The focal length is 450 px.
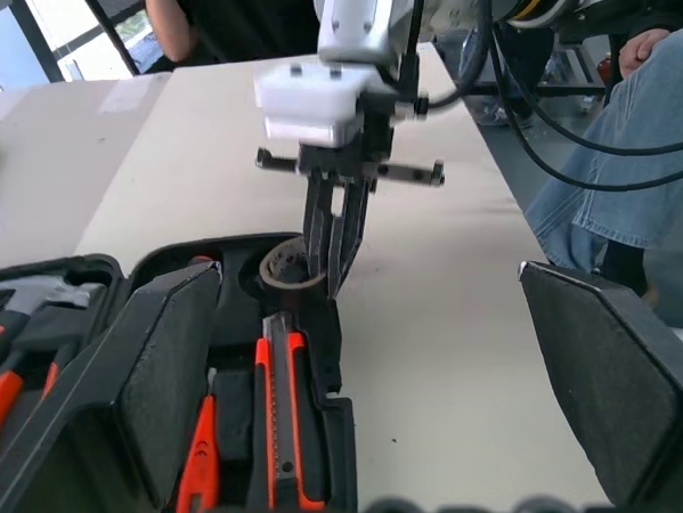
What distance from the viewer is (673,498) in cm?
6.1

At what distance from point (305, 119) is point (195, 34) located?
0.856 m

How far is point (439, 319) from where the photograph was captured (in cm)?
29.7

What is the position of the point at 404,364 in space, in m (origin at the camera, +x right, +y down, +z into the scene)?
(0.038, 0.066, 0.276)

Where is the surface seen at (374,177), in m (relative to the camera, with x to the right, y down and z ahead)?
(0.018, -0.044, 0.248)

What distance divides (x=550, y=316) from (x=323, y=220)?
18.6 cm

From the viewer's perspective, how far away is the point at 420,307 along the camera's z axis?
1.003 ft

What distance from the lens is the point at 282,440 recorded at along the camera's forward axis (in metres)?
0.222

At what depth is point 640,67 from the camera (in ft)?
2.541

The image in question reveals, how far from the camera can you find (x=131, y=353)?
0.064 m

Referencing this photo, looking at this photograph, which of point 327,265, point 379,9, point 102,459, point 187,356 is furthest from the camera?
point 327,265

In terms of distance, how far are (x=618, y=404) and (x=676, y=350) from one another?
1.2 cm

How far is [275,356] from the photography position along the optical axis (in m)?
0.259

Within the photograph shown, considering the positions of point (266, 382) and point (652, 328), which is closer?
point (652, 328)

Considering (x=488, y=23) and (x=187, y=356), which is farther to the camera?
(x=488, y=23)

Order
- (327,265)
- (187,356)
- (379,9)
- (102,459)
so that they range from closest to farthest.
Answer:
(102,459) < (187,356) < (379,9) < (327,265)

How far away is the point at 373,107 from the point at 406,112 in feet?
0.063

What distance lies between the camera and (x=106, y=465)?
0.198 feet

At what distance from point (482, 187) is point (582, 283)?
335 mm

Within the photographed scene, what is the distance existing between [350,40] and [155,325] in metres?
0.200

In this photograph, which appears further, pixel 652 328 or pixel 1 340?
pixel 1 340

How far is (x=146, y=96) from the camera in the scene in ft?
2.036

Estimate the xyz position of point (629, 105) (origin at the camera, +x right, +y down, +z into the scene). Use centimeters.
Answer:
(50.8, -26.7, 78.7)
